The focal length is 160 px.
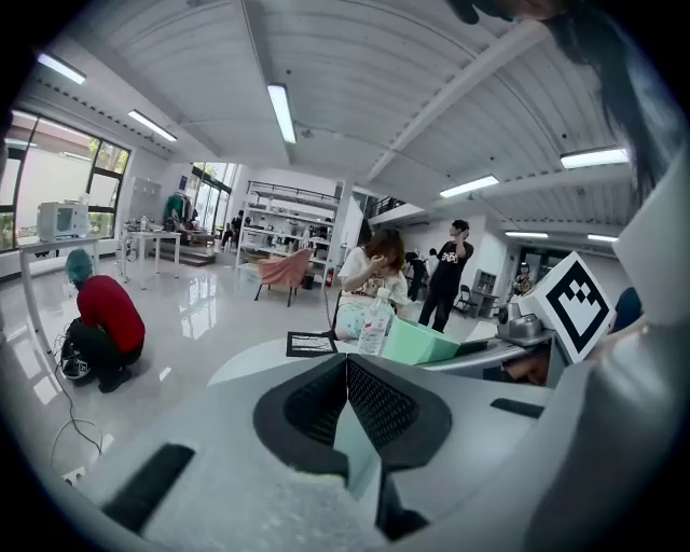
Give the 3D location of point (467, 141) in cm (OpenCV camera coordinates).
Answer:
(168.5, -185.8, 156.0)

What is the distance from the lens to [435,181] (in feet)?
9.766

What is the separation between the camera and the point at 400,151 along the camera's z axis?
2.319 metres

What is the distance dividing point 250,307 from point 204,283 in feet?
3.801

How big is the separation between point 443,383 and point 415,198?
4680 mm

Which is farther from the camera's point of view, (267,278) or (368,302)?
(267,278)

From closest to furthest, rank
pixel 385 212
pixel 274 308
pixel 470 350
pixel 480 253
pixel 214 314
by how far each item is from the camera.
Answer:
1. pixel 470 350
2. pixel 214 314
3. pixel 274 308
4. pixel 480 253
5. pixel 385 212

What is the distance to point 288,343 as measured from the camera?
0.447m

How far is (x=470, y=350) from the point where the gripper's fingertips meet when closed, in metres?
0.144

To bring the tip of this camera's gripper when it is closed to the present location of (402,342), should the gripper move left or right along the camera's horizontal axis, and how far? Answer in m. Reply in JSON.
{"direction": "right", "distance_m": 0.046}

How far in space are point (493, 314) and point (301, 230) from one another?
5.663 metres

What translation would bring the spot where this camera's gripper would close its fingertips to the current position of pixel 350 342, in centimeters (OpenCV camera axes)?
(1.9, 29.8, 70.9)

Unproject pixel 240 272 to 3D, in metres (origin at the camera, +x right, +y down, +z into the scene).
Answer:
(-2.209, -0.069, 3.101)

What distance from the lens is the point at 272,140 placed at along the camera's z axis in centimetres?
243.2

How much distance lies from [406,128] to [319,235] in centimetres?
264.2

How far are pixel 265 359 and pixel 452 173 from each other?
3705 millimetres

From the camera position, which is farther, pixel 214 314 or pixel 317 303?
pixel 317 303

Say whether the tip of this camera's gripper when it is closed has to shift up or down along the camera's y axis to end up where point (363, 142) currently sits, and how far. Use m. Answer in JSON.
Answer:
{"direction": "up", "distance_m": 2.315}

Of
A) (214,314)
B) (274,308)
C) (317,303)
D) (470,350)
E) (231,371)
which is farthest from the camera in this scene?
(317,303)

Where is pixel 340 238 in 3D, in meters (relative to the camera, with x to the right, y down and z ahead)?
(-0.124, -0.814, 3.557)

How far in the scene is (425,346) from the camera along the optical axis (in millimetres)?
124

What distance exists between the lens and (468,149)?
1.690 m

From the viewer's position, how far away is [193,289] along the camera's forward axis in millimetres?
1879

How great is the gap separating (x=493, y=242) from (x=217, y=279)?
261.23 inches

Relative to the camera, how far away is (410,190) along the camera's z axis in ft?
12.327

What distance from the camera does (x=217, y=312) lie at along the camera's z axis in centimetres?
158.6

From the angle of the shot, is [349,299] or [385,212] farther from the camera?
[385,212]
